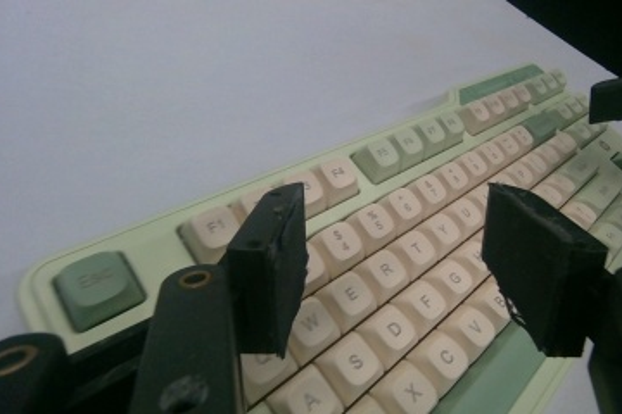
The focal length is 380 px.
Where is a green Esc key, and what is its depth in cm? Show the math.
Pixel: (97, 285)
Endpoints: (83, 259), (112, 317)
Apparent size = √((112 − 83)² + (317 − 259)²) = 65 px
Real size ≈ 1.9 cm
Distance = focal length × real size / apparent size = 380 × 1.9 / 65 = 11.1 cm
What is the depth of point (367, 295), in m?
0.137
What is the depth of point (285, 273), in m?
0.080
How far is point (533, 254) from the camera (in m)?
0.080
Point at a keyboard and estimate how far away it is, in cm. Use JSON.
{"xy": [410, 344], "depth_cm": 13.4}
